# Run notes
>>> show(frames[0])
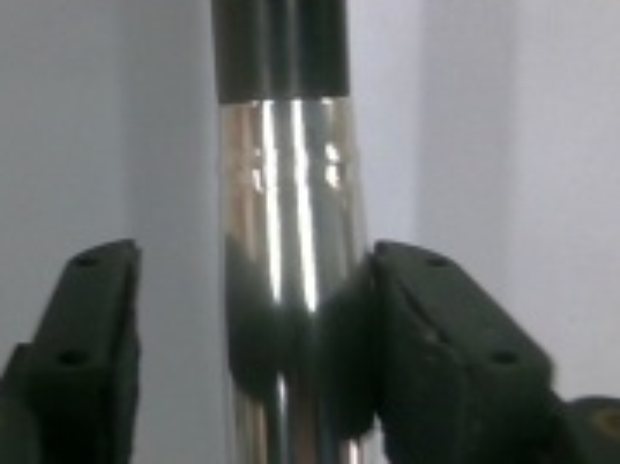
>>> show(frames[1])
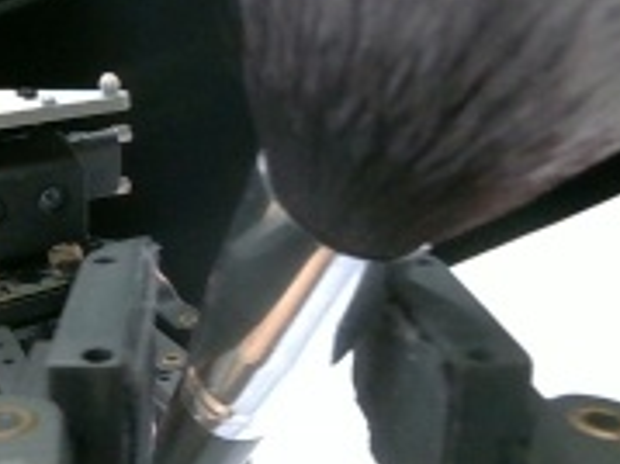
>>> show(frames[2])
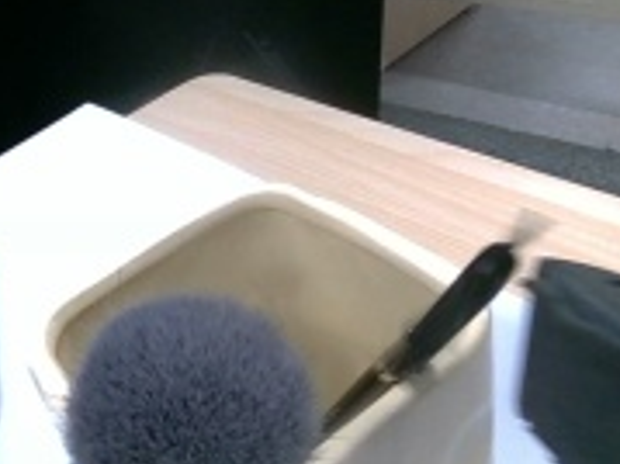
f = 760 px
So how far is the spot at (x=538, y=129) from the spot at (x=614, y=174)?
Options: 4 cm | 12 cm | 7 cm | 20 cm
20 cm

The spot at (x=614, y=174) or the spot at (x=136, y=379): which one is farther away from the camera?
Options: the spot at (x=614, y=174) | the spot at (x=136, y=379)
the spot at (x=614, y=174)

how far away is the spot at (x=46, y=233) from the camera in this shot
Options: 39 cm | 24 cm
39 cm

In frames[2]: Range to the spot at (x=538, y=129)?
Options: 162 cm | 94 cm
162 cm

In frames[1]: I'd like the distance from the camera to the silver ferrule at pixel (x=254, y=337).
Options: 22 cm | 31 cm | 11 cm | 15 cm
11 cm

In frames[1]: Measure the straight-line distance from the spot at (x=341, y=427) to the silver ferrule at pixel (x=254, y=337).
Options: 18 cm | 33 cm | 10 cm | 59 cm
33 cm

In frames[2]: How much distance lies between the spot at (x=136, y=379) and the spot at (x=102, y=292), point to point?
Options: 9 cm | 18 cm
9 cm

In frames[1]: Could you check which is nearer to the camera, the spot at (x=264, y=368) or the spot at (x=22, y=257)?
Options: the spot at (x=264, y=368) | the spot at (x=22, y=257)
the spot at (x=264, y=368)

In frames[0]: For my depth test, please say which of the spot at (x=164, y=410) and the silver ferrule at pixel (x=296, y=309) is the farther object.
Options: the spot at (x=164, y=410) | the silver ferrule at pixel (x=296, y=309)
the spot at (x=164, y=410)

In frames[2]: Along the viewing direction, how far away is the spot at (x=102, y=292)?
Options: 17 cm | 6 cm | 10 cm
17 cm

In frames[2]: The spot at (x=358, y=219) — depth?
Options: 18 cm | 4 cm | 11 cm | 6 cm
18 cm

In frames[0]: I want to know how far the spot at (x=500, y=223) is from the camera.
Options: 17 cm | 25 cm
17 cm

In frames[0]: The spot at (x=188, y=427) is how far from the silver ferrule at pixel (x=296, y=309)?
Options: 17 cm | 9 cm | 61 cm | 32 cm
9 cm

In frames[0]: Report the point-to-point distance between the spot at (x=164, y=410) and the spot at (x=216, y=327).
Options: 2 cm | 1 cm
2 cm

